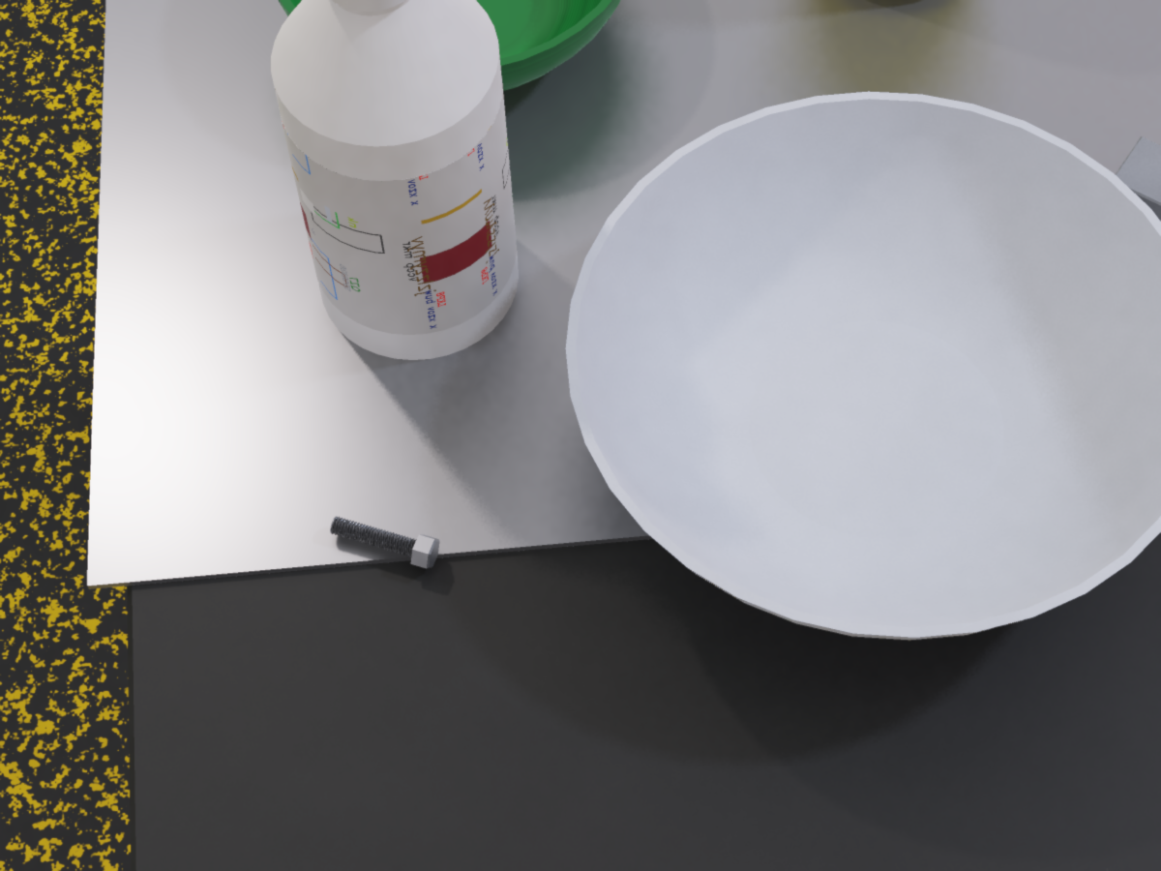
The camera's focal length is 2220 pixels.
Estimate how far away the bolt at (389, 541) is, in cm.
72.7
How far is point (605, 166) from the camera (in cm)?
76.6
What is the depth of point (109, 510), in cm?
70.1
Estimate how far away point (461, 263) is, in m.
0.690
